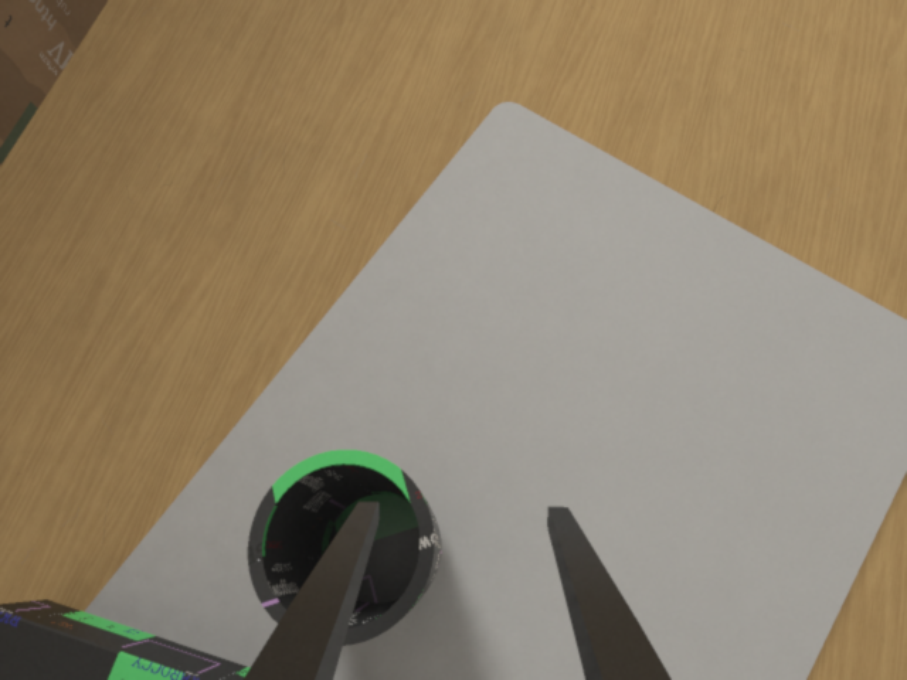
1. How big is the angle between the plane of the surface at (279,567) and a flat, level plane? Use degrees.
90
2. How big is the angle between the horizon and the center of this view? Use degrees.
71
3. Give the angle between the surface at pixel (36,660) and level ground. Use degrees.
0
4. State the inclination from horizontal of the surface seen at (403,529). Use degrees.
0
